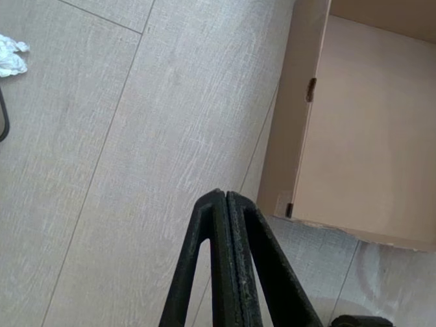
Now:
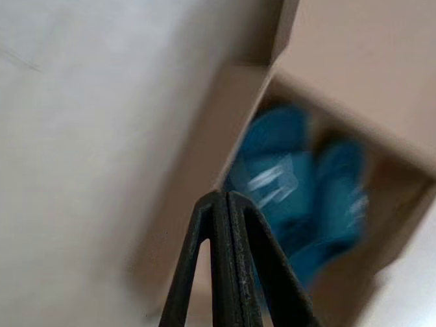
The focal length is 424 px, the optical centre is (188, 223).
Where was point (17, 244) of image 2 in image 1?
[173, 190]
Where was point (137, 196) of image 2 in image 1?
[271, 136]
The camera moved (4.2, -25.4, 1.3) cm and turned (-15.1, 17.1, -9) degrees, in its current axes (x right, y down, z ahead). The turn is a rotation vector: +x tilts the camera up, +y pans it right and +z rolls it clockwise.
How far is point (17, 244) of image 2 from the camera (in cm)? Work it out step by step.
Same point in image 1: (173, 190)
Lens distortion: small
Without the rotation = (173, 190) rotated by (15.1, -17.1, 9) degrees = (51, 54)
Disparity in y = 54 - 244 = -190 px
Pixels from centre = 54 - 223 = -169 px
Depth = (focal length · move down - pixels from centre · move ahead) / disparity = (424 · (-25.4) - (-169) · 1.3) / (-190) = (-10769.6 - (-219.7)) / (-190) = -10549.9 / (-190) = 55.5 cm
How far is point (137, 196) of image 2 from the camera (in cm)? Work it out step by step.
Same point in image 1: (271, 136)
Lens distortion: small
Without the rotation = (271, 136) rotated by (15.1, -17.1, 9) degrees = (168, 18)
Disparity in y = 18 - 196 = -178 px
Pixels from centre = 18 - 223 = -205 px
Depth = (focal length · move down - pixels from centre · move ahead) / disparity = (424 · (-25.4) - (-205) · 1.3) / (-178) = (-10769.6 - (-266.5)) / (-178) = -10503.1 / (-178) = 59.0 cm
